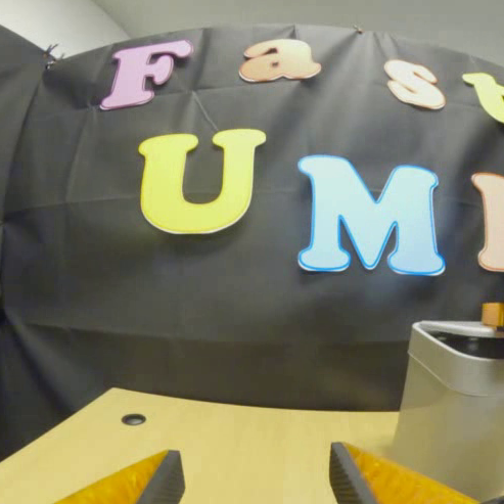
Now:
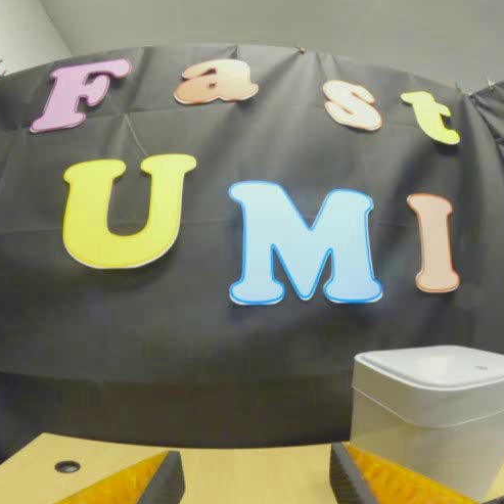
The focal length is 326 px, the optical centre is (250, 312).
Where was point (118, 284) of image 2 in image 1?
[191, 249]
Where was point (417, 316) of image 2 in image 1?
[478, 291]
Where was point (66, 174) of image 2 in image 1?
[141, 147]
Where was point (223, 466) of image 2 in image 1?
[277, 429]
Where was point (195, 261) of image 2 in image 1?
[266, 228]
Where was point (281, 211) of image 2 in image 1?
[349, 184]
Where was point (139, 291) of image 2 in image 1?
[212, 256]
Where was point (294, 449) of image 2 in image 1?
[346, 415]
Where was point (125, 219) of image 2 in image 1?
[199, 188]
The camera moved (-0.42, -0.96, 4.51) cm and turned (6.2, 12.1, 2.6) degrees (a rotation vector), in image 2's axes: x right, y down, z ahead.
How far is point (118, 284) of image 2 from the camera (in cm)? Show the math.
Match in image 1: (191, 249)
Lens distortion: too large to triangulate
Depth ~ 69.2 cm
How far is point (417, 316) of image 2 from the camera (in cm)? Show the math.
Match in image 1: (478, 291)
Lens distortion: too large to triangulate
Depth ~ 74.7 cm
